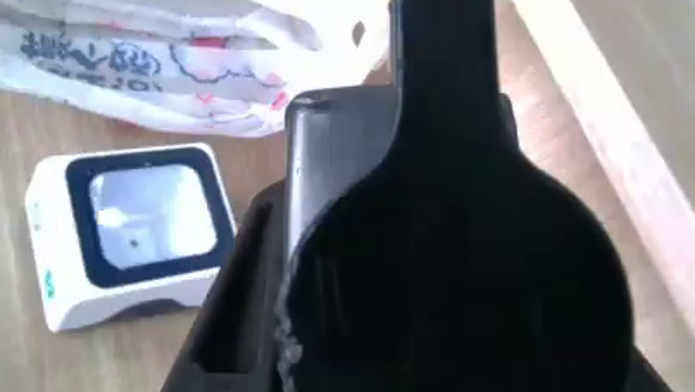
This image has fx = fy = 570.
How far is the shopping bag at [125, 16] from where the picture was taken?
47.9 cm.
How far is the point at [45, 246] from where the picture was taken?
32.8 cm.
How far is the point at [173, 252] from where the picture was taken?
33.4 cm.
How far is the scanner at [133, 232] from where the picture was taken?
33.0 cm.
